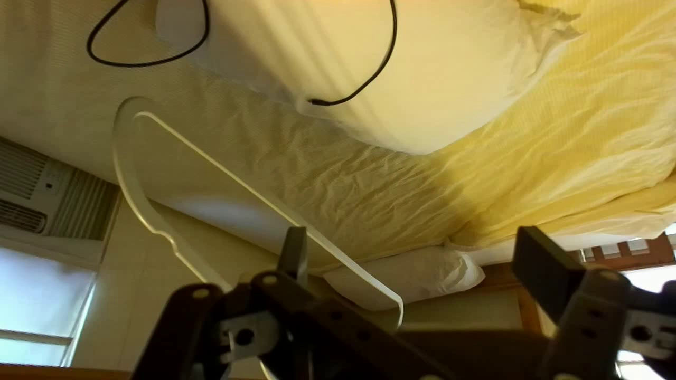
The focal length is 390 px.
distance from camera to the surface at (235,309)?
0.110 m

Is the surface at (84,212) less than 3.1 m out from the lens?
yes

